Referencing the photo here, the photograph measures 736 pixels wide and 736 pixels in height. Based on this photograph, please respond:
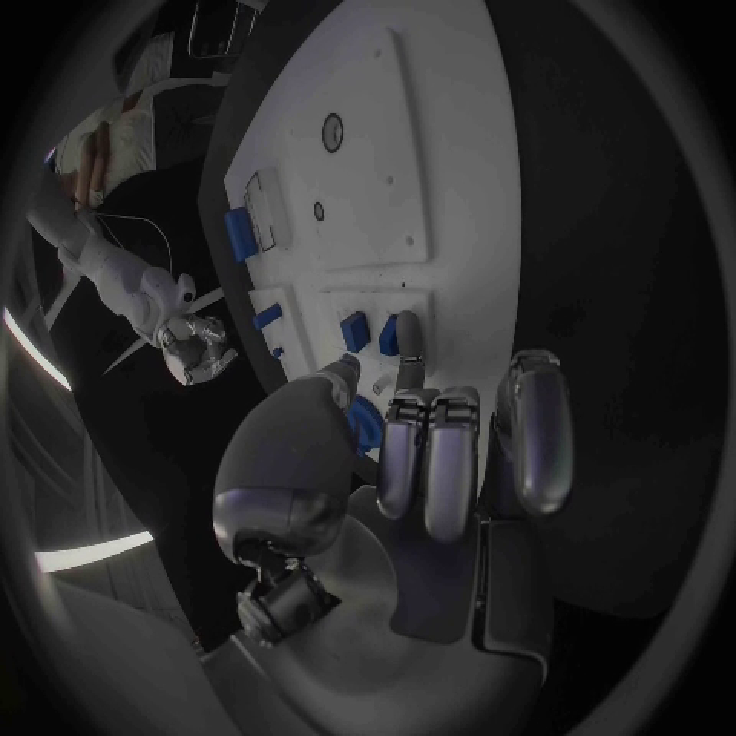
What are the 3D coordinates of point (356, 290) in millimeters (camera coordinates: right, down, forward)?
(-12, -49, 160)

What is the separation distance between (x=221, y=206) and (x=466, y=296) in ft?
1.573

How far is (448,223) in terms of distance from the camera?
0.321ft

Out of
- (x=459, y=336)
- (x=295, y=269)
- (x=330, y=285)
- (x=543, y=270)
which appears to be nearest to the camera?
(x=543, y=270)

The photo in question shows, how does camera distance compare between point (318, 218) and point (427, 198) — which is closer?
point (427, 198)

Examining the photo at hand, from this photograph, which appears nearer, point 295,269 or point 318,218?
point 318,218

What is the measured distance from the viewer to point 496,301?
0.100 m

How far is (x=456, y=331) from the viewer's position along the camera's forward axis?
0.411ft

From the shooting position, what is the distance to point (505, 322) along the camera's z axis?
0.331ft

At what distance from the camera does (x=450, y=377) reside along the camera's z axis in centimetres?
14.5

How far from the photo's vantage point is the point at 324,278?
19.2 centimetres

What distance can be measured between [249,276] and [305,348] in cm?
20.7

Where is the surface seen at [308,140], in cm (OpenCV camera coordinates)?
(-4.7, -13.8, 11.7)

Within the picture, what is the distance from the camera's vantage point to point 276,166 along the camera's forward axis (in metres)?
0.160

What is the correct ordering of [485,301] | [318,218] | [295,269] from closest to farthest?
[485,301], [318,218], [295,269]

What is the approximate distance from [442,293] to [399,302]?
0.029 m

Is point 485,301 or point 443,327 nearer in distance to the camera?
point 485,301

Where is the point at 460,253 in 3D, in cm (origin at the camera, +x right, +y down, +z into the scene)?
(4.8, -5.0, 10.1)

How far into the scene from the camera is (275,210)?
17.6 centimetres

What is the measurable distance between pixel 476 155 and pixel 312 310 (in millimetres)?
203

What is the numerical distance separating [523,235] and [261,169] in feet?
0.726

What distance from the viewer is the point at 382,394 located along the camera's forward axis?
21.4 cm

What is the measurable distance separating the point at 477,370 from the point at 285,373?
0.387 meters
